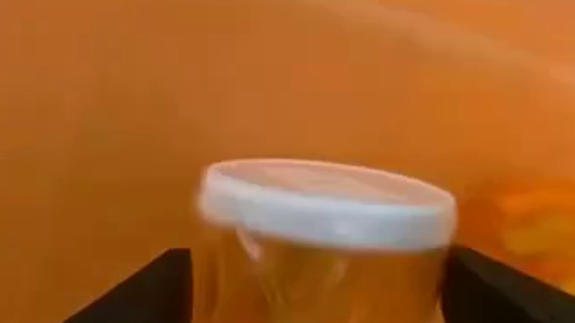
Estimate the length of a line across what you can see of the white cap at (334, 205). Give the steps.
Real size ≈ 4.7 cm
Opposite edges: (201, 191), (454, 219)
Size in pixels = √((454 − 201)² + (219 − 191)²) = 255 px
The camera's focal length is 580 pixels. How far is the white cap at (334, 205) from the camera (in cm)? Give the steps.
Distance from the camera = focal length × real size / size in pixels = 580 × 4.7 / 255 = 10.7 cm
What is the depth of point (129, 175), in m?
0.121
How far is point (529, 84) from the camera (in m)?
0.139
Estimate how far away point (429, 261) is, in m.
0.106
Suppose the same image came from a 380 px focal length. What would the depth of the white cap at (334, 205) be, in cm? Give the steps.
Distance from the camera = focal length × real size / size in pixels = 380 × 4.7 / 255 = 7.0 cm
